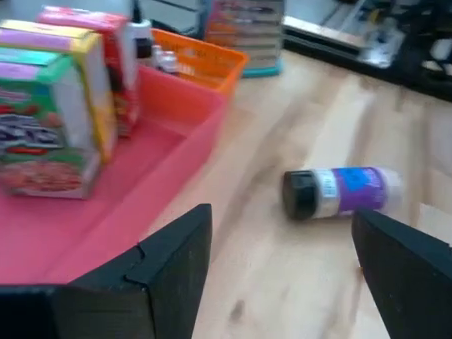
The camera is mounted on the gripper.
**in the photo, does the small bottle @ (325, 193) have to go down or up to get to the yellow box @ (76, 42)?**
Up.

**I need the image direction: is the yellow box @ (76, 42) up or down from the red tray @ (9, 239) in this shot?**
Up.

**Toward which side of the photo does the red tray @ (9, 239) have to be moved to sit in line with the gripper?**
Right.

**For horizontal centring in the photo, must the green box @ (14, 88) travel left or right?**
Right.

